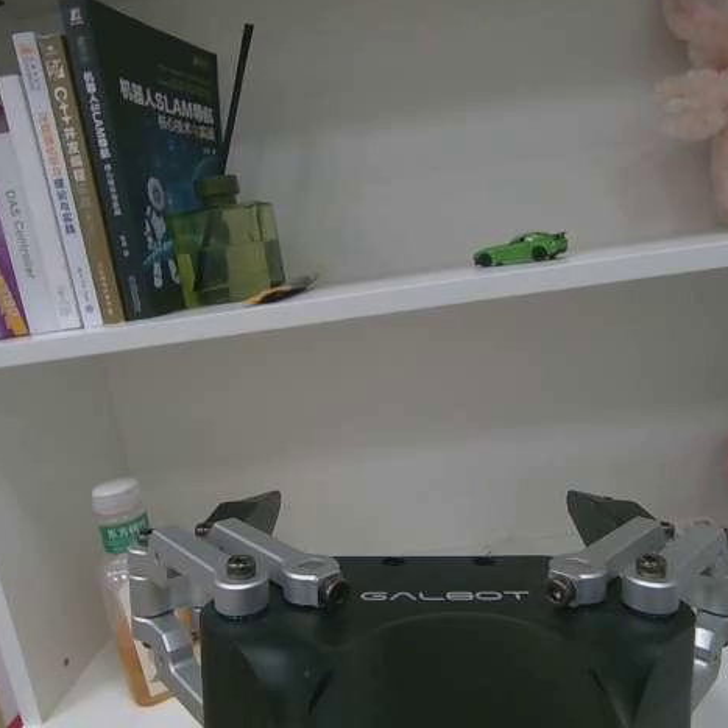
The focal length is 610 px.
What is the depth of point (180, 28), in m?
0.65
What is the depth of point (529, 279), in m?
0.45
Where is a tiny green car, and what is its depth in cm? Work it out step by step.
Position in the image: (519, 250)
Opposite edges: (472, 255), (568, 242)
Apparent size = √((568 - 472)² + (255 - 242)²) = 97 px
Physical size ≈ 8.3 cm
Distance from the camera = focal length × physical size / apparent size = 610 × 8.3 / 97 = 52.2 cm
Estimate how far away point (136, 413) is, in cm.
74.3
